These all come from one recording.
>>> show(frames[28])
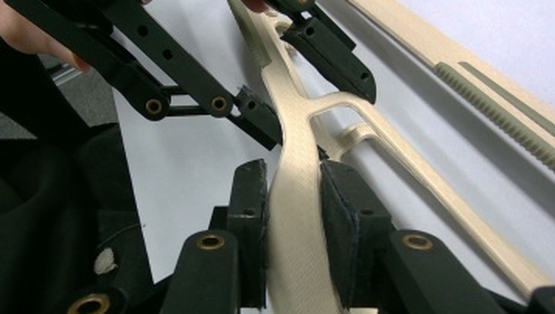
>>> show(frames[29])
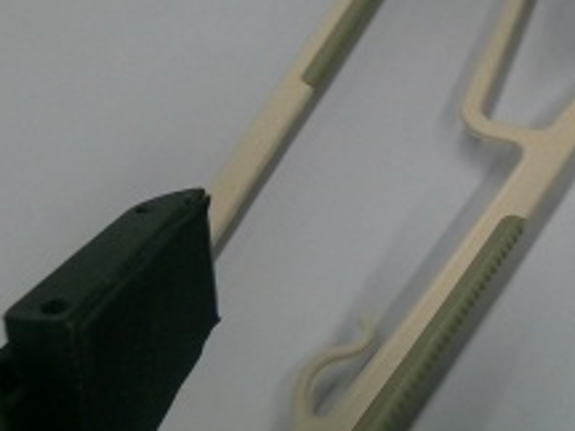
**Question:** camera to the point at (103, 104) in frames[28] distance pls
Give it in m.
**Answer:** Somewhere near 1.053m.

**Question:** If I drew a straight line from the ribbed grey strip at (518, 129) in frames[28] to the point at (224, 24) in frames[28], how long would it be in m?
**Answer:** Somewhere around 0.172m.

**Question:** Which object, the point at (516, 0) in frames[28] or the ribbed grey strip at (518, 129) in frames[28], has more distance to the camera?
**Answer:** The point at (516, 0) in frames[28] is the farther one.

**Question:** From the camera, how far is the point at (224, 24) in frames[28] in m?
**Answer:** 0.220m from the camera.

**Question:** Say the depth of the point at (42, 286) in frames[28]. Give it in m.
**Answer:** Somewhere near 0.196m.

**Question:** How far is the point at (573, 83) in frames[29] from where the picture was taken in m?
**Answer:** Approximately 0.172m.

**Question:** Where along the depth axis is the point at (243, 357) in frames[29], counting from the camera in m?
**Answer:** 0.149m or so.

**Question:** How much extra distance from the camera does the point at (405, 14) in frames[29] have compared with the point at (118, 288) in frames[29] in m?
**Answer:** Something like 0.125m.

